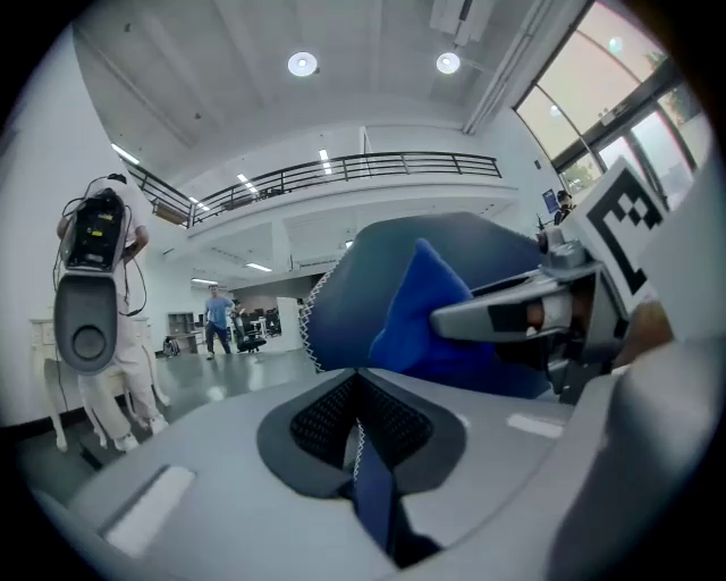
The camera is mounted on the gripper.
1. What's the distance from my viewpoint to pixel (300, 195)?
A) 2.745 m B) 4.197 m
A
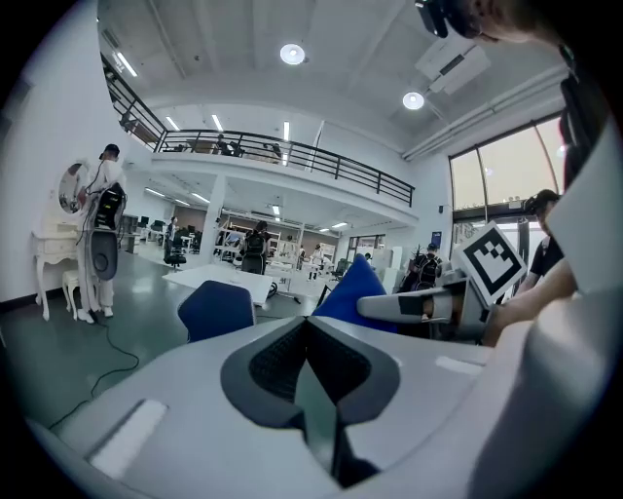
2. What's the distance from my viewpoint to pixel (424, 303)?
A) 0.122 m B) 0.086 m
A
